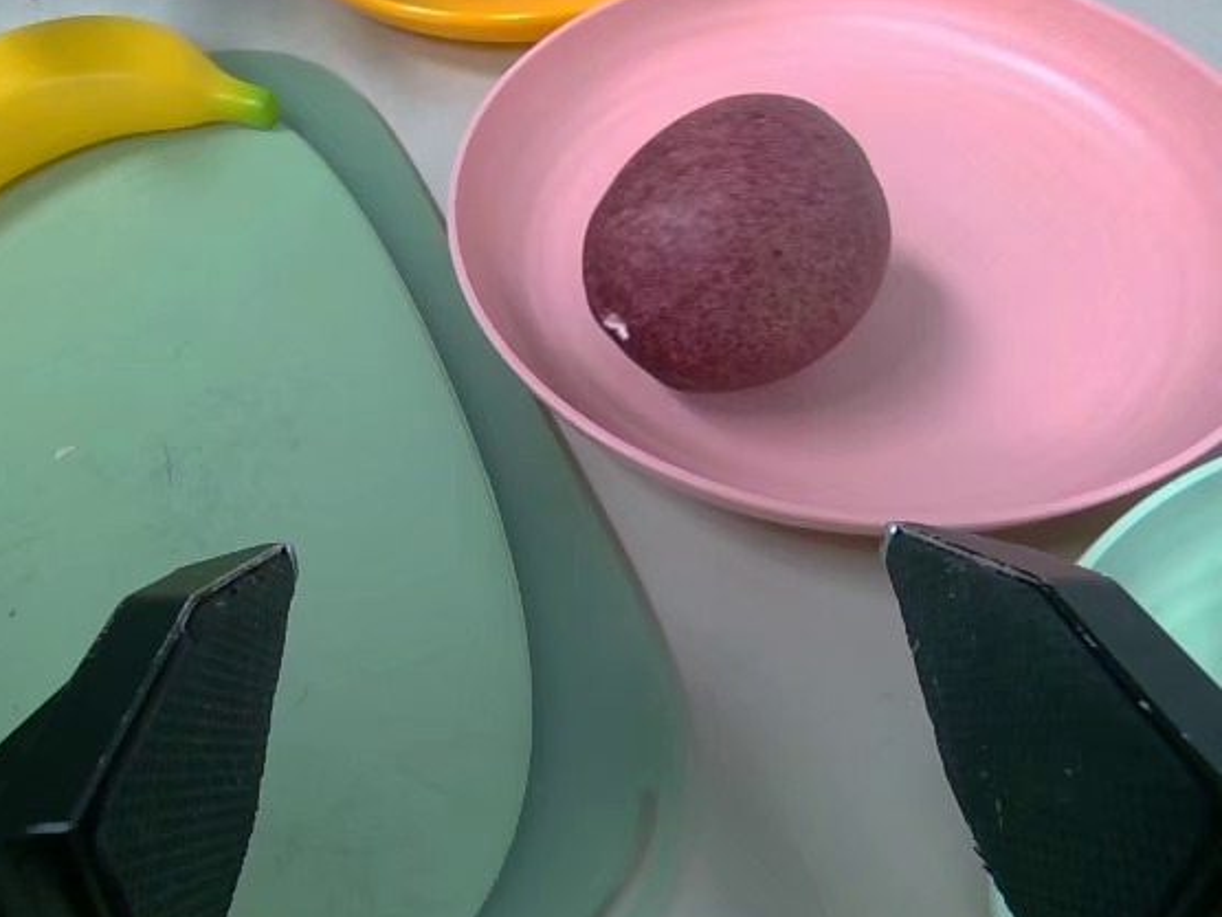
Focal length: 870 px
The actual distance between the fruit @ [735, 251] and the banana @ [47, 89] is close to 211 millimeters.
Measured across, the fruit @ [735, 251] comes to 62 millimeters.
The nearer to the camera, of the fruit @ [735, 251] and the banana @ [47, 89], is the fruit.
